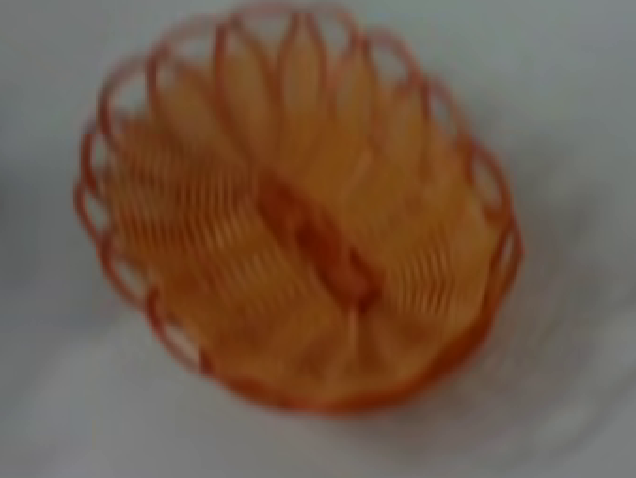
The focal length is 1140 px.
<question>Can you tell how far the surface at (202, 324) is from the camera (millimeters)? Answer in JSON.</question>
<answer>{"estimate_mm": 369}</answer>
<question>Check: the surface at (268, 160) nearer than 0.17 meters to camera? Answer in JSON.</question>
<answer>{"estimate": false}</answer>
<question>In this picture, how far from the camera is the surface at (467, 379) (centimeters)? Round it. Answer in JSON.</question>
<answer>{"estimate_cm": 36}</answer>
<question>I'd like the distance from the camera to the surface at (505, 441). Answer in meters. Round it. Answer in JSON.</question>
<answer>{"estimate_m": 0.34}</answer>
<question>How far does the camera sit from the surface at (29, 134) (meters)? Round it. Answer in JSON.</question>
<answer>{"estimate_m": 0.48}</answer>
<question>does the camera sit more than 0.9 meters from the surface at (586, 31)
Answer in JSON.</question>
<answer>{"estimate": false}</answer>
